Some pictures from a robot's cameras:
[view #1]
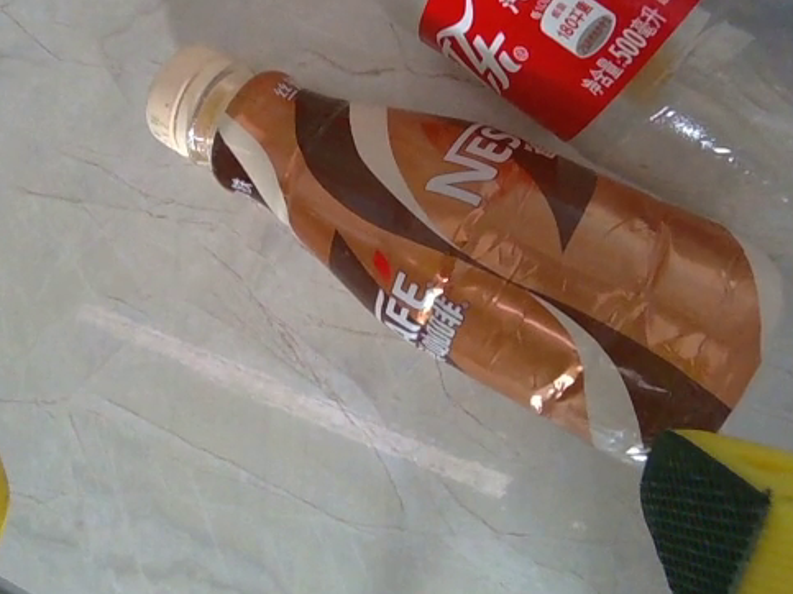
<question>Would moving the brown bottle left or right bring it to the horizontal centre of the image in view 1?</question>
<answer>Left.</answer>
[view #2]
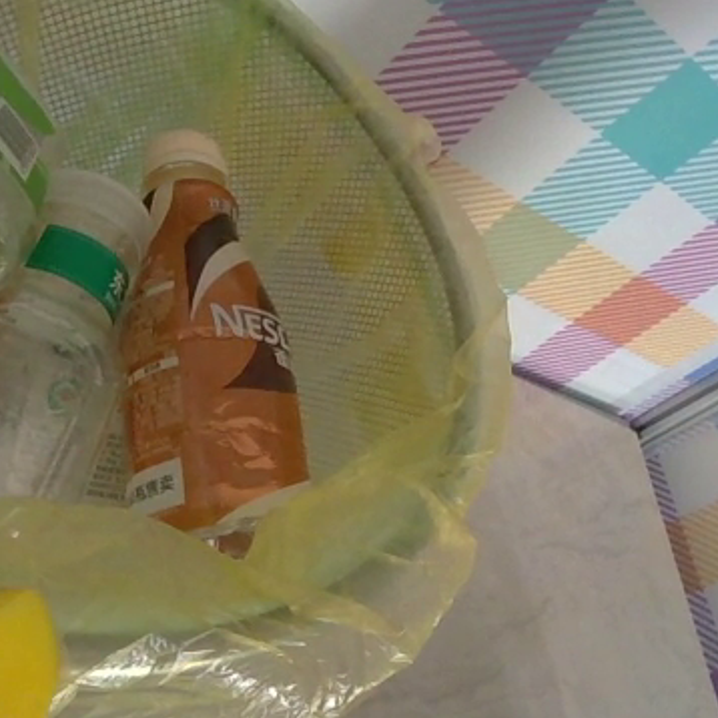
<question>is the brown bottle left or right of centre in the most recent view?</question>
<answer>Left.</answer>
